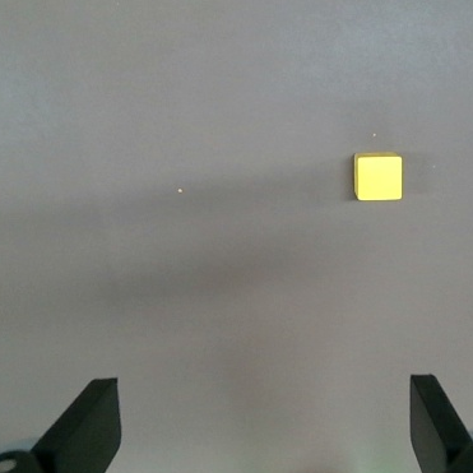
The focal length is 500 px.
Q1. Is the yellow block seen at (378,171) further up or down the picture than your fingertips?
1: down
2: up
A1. 2

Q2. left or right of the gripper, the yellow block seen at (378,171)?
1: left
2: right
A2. 2

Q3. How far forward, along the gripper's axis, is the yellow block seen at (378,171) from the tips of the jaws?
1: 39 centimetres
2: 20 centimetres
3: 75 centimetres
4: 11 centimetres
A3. 1

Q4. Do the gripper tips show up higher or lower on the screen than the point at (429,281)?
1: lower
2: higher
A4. 1

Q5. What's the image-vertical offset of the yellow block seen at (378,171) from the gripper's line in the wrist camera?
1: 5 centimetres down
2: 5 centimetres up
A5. 2

